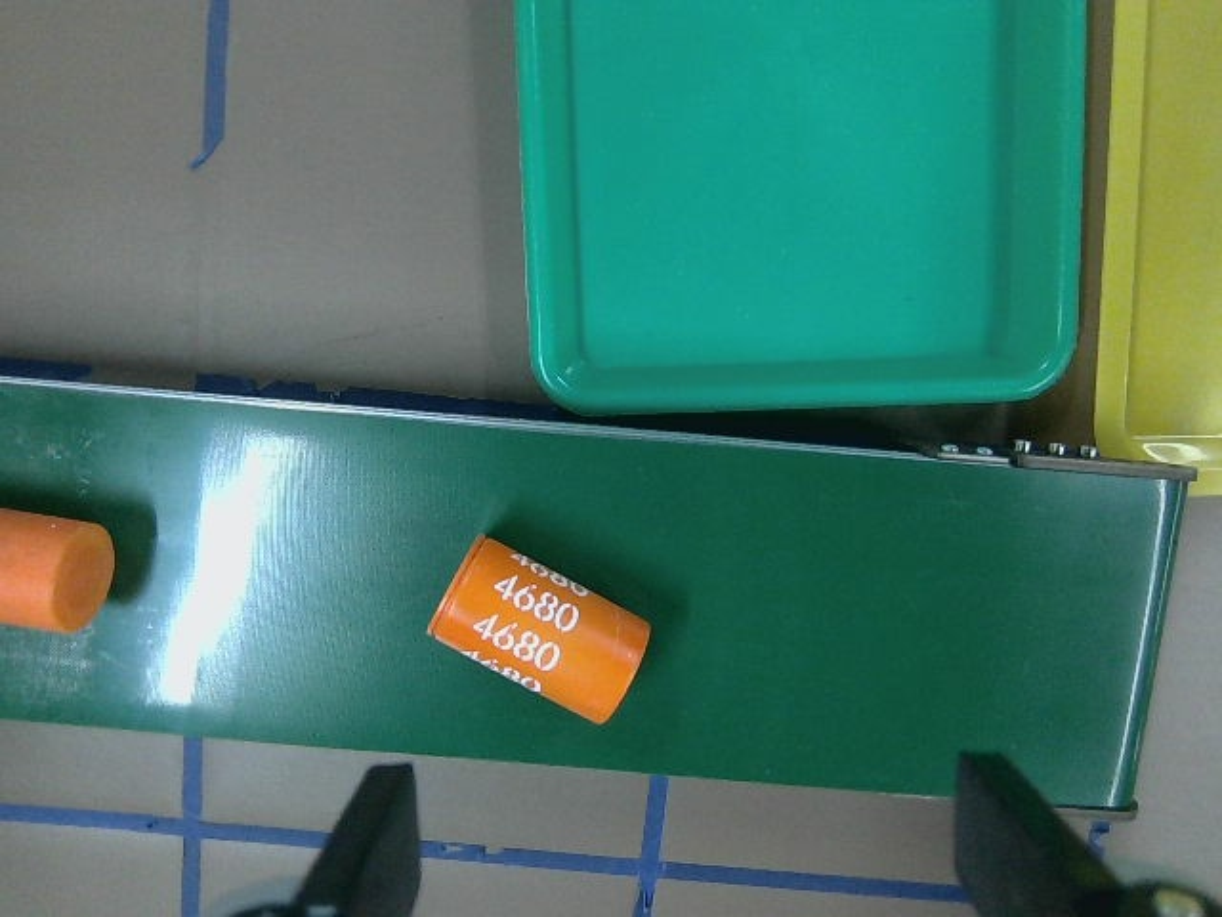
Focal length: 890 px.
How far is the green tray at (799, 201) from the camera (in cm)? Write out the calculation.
Actual size ~ 24.9 cm
Edges: (526, 206), (1079, 206)
Size in pixels = 1079 - 526 = 553 px
Depth = focal length * actual size / size in pixels = 890 * 24.9 / 553 = 40.1 cm
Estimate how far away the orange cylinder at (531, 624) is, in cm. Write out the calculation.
Actual size ~ 8.4 cm
Edges: (452, 583), (633, 678)
Size in pixels = sqrt((633 - 452)**2 + (678 - 583)**2) = 204 px
Depth = focal length * actual size / size in pixels = 890 * 8.4 / 204 = 36.6 cm
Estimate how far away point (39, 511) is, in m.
0.381
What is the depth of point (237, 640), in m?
0.389
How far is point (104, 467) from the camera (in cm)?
37.7
